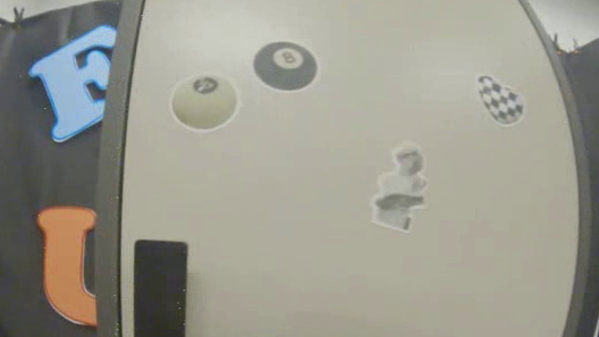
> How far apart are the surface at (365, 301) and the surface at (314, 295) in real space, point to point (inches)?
1.3
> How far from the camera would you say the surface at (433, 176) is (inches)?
9.4
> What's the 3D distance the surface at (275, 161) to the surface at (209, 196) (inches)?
1.8
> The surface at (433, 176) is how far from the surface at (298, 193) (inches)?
3.6
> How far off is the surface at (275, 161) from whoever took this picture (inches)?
8.9
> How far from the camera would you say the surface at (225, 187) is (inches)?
8.6
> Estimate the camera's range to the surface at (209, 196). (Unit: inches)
8.5
